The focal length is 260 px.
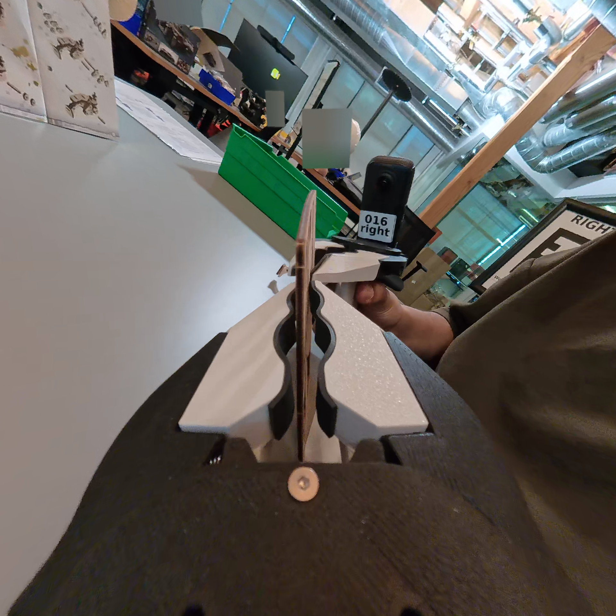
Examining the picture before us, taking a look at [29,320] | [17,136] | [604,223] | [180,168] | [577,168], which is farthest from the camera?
[577,168]

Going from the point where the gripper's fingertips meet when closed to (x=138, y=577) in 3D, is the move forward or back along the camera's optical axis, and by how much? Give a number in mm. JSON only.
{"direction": "back", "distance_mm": 113}

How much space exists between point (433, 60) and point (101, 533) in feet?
17.977

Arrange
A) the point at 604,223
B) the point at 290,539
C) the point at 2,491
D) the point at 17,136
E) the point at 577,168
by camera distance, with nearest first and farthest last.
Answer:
the point at 290,539 < the point at 2,491 < the point at 17,136 < the point at 604,223 < the point at 577,168

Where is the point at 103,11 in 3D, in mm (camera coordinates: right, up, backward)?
(-248, 360, -314)

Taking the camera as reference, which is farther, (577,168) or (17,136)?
(577,168)

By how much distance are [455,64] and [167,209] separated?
4971mm

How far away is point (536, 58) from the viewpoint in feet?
7.362

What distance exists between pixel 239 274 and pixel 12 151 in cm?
22.2

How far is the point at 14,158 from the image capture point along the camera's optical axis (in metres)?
0.223

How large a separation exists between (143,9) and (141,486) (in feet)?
9.133

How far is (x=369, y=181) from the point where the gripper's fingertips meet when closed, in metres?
0.165

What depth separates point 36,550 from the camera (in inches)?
3.67

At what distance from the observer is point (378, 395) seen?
7.2cm

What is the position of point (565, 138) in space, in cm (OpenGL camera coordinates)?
(280.1, 185.0, -281.5)

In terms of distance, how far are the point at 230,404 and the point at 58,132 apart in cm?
41.5

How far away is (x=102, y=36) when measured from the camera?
0.320 metres

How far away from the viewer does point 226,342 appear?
9.0 cm

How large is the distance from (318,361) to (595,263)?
301 mm

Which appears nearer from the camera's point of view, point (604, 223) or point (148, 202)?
point (148, 202)

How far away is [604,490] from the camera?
0.578 feet

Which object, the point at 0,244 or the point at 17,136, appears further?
the point at 17,136

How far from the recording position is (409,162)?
0.237 meters

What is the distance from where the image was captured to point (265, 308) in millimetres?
108

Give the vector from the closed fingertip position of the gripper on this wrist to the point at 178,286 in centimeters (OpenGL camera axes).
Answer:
(-12.0, 0.5, -8.6)

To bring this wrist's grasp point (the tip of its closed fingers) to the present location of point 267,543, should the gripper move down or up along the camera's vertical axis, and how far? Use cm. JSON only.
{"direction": "down", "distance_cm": 5.3}

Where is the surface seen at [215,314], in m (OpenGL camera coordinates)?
(-0.087, -0.006, -0.242)
